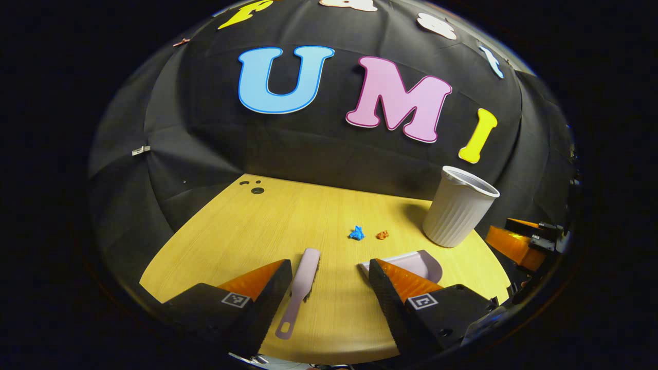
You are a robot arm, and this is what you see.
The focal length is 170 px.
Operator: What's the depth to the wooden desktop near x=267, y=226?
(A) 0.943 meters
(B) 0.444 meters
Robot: B
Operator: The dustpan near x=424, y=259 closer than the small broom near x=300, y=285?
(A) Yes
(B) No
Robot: B
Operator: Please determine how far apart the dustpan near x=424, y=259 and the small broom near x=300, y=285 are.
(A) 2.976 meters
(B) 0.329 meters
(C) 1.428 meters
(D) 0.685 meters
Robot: B
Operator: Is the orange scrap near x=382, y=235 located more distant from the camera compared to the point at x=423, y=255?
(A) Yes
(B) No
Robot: A
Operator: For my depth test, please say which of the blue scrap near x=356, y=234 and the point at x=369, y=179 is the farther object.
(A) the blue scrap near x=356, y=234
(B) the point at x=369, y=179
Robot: B
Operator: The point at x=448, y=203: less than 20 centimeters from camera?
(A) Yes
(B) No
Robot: B
